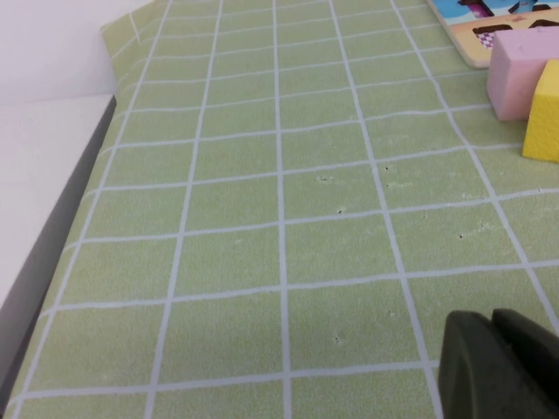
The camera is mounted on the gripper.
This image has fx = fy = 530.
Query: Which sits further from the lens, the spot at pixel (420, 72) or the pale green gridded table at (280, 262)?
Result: the spot at pixel (420, 72)
